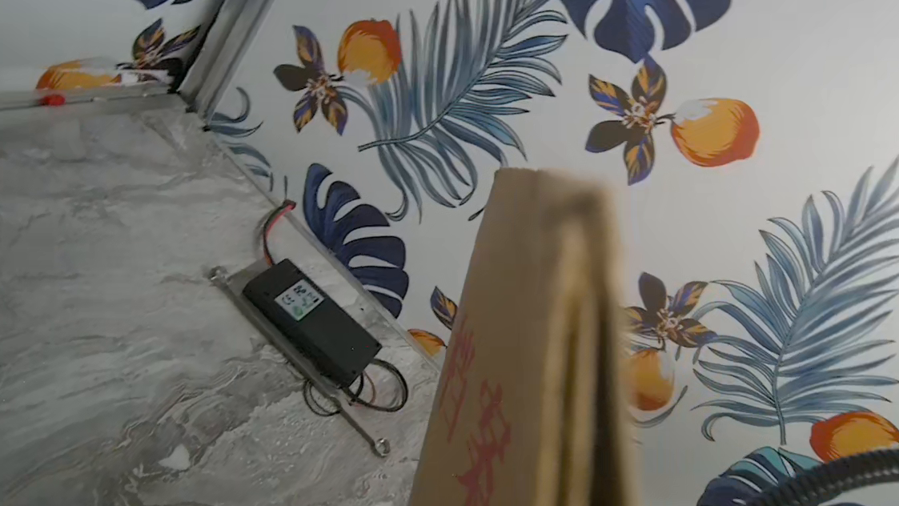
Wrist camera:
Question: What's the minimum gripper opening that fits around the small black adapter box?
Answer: ~6.4 cm

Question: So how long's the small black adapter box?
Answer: ~13.9 cm

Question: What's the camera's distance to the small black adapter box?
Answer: ~55.4 cm

